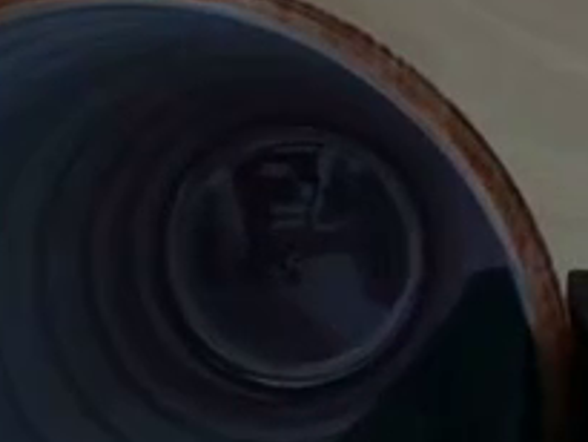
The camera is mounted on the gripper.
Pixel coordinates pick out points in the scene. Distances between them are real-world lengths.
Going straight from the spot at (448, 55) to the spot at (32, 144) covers 0.103 m.
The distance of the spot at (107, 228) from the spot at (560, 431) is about 0.082 m.
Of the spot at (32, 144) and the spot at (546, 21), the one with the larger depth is the spot at (546, 21).
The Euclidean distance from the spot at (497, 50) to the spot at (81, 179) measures 0.100 m.
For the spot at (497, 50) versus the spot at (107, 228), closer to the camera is the spot at (107, 228).
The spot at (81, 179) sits 0.137 m from the camera.
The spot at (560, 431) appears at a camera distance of 0.086 m.
